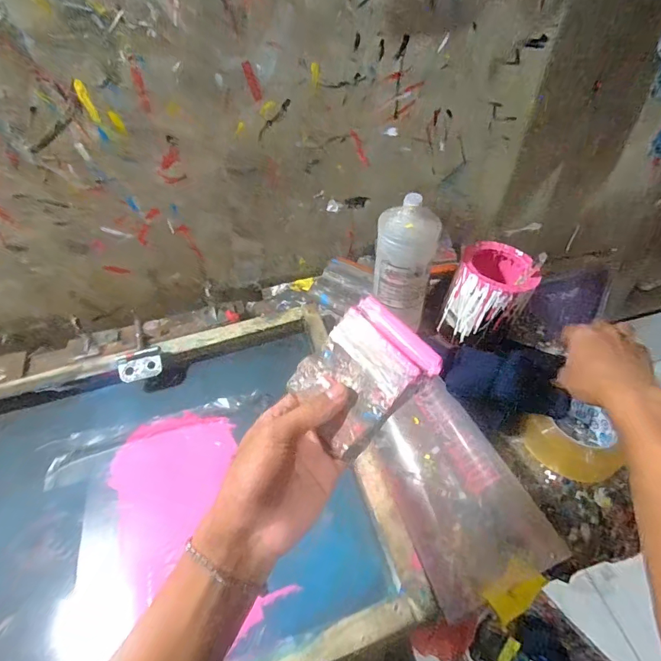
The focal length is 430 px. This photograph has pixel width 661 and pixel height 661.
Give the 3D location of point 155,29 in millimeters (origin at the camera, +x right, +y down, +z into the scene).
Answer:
(-200, -344, 488)

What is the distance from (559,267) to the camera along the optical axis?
990 mm

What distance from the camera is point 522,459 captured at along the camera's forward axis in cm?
57.0

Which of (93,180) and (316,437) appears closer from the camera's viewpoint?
(316,437)

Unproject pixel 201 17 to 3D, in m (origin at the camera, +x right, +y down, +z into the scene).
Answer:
(-0.148, -0.359, 0.489)

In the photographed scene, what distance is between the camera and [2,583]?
0.499 meters

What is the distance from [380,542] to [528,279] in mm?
404

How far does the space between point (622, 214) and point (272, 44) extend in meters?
0.838

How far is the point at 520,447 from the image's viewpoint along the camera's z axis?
575mm

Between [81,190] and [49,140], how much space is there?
75 millimetres

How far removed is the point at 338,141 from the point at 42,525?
660mm

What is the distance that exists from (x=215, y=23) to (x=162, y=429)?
51.8 centimetres

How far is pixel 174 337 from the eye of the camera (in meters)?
0.695

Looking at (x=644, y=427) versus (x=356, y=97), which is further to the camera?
(x=356, y=97)

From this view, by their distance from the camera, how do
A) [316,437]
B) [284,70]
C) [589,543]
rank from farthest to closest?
[284,70] → [589,543] → [316,437]

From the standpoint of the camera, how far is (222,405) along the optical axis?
62.8 centimetres

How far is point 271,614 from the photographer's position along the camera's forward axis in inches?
18.11

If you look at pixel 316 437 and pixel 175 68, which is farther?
pixel 175 68

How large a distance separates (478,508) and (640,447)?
0.231 m

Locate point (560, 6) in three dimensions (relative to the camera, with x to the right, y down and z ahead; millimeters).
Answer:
(318, -448, 590)

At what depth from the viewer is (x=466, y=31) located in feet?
1.917

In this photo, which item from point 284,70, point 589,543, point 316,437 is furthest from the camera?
point 284,70

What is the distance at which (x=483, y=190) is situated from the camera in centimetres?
79.1
